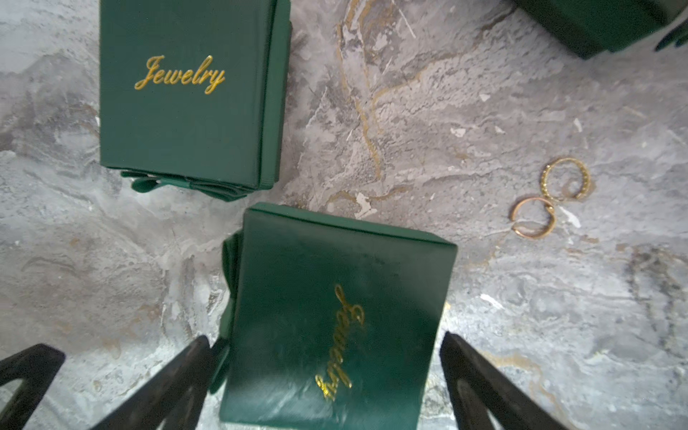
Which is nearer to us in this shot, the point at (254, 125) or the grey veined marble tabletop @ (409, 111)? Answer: the point at (254, 125)
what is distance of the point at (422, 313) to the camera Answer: 0.097 m
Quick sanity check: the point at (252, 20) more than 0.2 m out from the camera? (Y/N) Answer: N
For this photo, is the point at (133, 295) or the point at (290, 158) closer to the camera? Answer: the point at (290, 158)
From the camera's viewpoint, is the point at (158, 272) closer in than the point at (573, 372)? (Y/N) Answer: N
